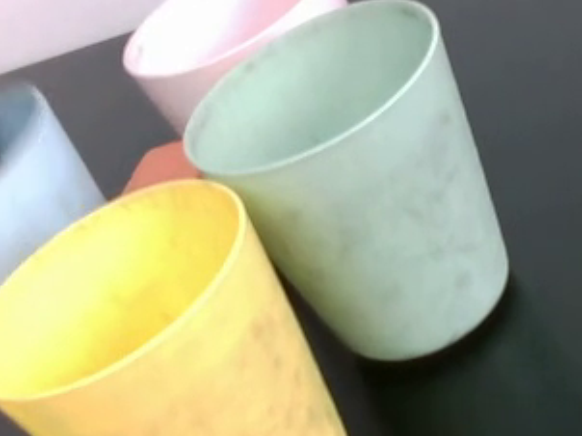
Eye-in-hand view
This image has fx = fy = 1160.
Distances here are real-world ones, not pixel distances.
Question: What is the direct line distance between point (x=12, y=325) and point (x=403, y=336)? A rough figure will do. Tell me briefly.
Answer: About 11 centimetres apart.

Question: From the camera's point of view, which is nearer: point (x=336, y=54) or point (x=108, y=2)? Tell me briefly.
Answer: Point (x=336, y=54) is nearer.

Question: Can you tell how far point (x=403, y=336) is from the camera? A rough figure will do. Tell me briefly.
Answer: Approximately 34 centimetres.

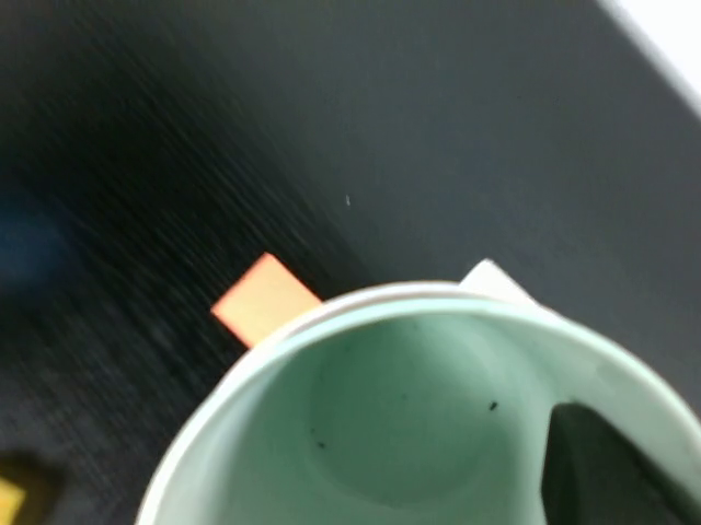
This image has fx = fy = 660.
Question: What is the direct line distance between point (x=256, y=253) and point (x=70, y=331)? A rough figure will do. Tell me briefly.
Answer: About 11 centimetres apart.

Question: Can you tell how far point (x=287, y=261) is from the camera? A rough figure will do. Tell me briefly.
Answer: Approximately 36 centimetres.

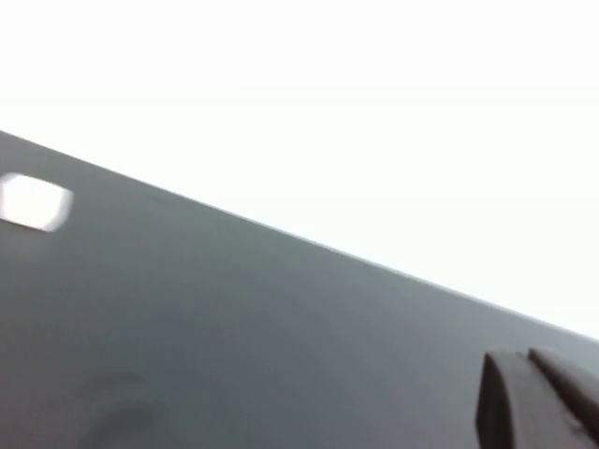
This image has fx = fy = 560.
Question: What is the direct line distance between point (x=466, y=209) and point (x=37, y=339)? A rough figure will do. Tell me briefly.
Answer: About 43 centimetres apart.

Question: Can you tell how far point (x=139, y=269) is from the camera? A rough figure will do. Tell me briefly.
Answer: Approximately 44 centimetres.

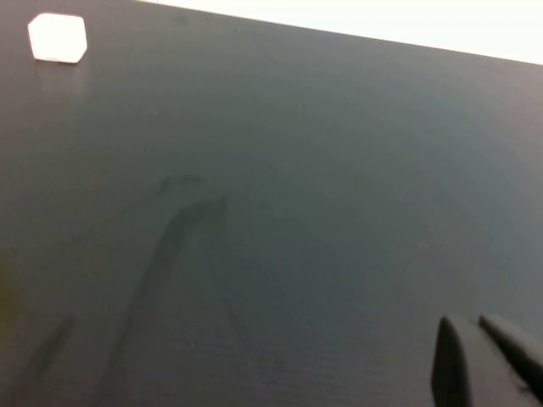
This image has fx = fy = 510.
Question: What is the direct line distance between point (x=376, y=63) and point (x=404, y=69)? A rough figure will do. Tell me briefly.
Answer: About 3 centimetres apart.

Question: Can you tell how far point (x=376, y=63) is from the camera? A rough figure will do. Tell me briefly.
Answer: Approximately 51 centimetres.

